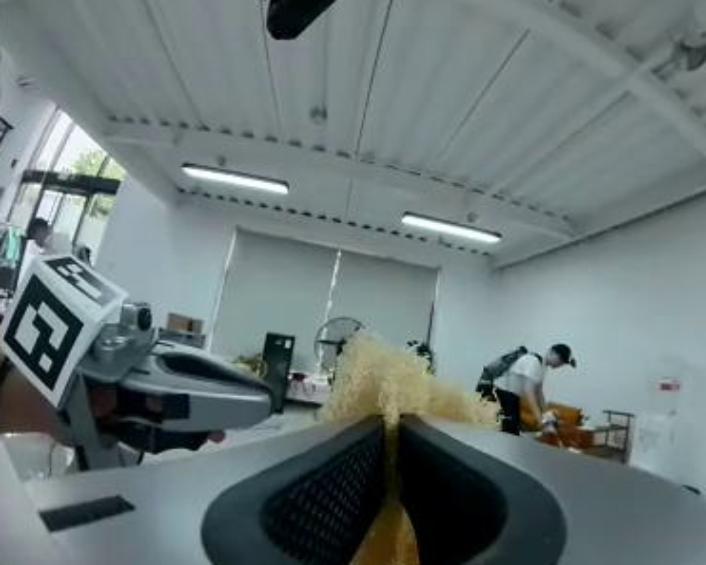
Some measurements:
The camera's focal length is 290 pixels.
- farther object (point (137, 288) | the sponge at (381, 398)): Point (137, 288)
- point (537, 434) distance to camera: 235 cm
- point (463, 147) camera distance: 213 cm
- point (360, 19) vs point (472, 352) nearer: Point (360, 19)
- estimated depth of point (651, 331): 174 cm
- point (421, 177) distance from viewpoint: 267 cm
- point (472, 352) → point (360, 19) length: 430 cm
